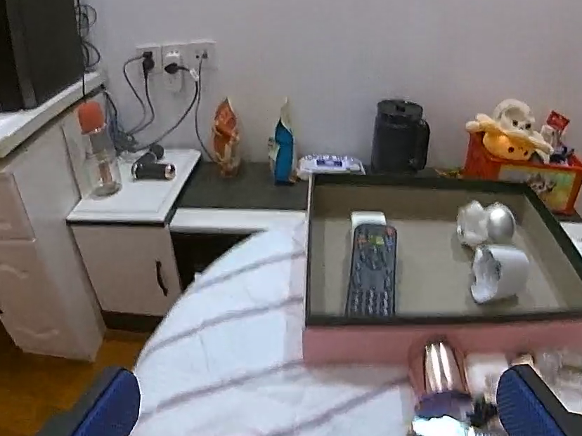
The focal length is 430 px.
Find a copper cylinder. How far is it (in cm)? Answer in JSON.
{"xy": [439, 368], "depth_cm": 30.7}
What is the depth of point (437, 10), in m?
1.056
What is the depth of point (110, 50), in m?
1.130
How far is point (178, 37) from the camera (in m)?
1.119
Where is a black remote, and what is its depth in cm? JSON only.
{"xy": [371, 270], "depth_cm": 40.7}
